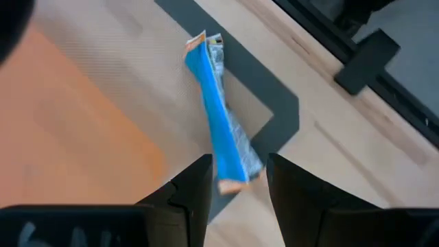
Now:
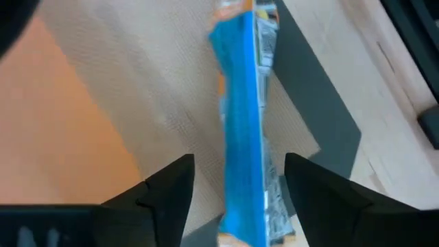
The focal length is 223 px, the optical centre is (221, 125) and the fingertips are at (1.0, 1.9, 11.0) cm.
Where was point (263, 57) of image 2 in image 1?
[215, 65]
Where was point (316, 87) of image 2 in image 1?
[259, 74]
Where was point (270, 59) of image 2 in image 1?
[221, 65]
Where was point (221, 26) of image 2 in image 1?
[189, 54]
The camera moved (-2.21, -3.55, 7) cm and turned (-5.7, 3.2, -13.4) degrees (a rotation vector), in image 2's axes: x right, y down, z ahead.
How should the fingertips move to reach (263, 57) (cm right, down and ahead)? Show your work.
Match in image 1: (215, 65)
Lens distortion: small
With the camera's turn undone = (215, 65) rotated by (5.7, -3.2, 13.4) degrees = (219, 39)
Parallax in x = 219 − 263 = -44 px
Pixels from centre = 219 − 221 = -2 px
Depth = (focal length × move right − pixels from centre × move ahead) ÷ parallax = (223 × (-2.21) − (-2) × 7) ÷ (-44) = (-492.83 − (-14)) ÷ (-44) = -478.83 ÷ (-44) = 10.9 cm
Right of the camera = (x − centre x) × depth ÷ focal length = (263 − 221) × 10.9 ÷ 223 = 2.1 cm
Down from the camera = (y − centre y) × depth ÷ focal length = (57 − 125) × 10.9 ÷ 223 = -3.3 cm
Offset = (right, down, depth) − fingertips = (2.1, -3.3, 10.9) − (1.0, 1.9, 11.0) = (1.1, -5.2, -0.1) cm
If I closed now, would that point be between the fingertips? no
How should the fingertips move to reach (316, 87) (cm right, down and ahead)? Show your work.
Match in image 1: (259, 74)
Lens distortion: small
With the camera's turn undone = (259, 74) rotated by (5.7, -3.2, 13.4) degrees = (261, 60)
Parallax in x = 261 − 316 = -55 px
Pixels from centre = 261 − 221 = 40 px
Depth = (focal length × move right − pixels from centre × move ahead) ÷ parallax = (223 × (-2.21) − 40 × 7) ÷ (-55) = (-492.83 − 280) ÷ (-55) = -772.83 ÷ (-55) = 14.1 cm
Right of the camera = (x − centre x) × depth ÷ focal length = (316 − 221) × 14.1 ÷ 223 = 6.0 cm
Down from the camera = (y − centre y) × depth ÷ focal length = (87 − 125) × 14.1 ÷ 223 = -2.4 cm
Offset = (right, down, depth) − fingertips = (6.0, -2.4, 14.1) − (1.0, 1.9, 11.0) = (5.0, -4.3, 3.1) cm
If I closed now, would that point be between the fingertips? no
